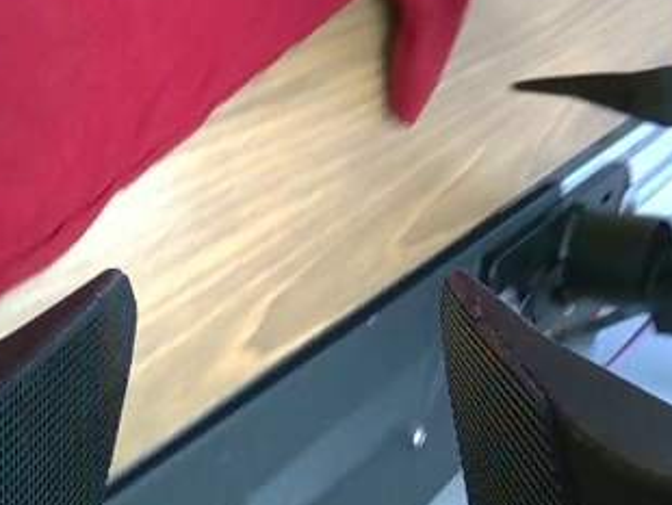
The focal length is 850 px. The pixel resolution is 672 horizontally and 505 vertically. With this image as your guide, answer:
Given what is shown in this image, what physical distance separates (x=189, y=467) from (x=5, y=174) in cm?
14.4

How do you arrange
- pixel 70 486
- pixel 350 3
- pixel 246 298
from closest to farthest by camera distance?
pixel 70 486
pixel 246 298
pixel 350 3

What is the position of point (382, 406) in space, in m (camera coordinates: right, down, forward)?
(0.023, 0.076, 0.434)

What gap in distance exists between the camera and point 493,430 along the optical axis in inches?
4.25

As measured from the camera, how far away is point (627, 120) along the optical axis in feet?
2.056

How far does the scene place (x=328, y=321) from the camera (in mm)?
395

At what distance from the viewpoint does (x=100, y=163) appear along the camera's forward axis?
28.4 cm

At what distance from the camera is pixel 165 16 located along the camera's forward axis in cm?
29.5

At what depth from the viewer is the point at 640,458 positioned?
7.1 cm

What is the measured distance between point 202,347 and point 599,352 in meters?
0.378

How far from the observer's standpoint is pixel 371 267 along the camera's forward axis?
41.4 centimetres

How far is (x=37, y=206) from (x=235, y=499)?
0.161 metres

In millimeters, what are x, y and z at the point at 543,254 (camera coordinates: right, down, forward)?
(127, 1, 528)

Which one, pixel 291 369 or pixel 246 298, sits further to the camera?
pixel 291 369

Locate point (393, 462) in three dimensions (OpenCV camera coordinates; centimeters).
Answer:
(2.9, 10.7, 44.6)

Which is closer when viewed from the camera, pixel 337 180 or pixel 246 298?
pixel 246 298

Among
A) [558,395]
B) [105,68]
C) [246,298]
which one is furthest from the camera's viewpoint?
[246,298]

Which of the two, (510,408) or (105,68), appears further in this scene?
(105,68)

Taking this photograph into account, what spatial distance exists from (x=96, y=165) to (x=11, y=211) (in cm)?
3.4

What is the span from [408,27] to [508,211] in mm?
162

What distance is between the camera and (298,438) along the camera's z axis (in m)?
0.390

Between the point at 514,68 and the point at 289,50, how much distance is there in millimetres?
192

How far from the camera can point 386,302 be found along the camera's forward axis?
1.409 ft
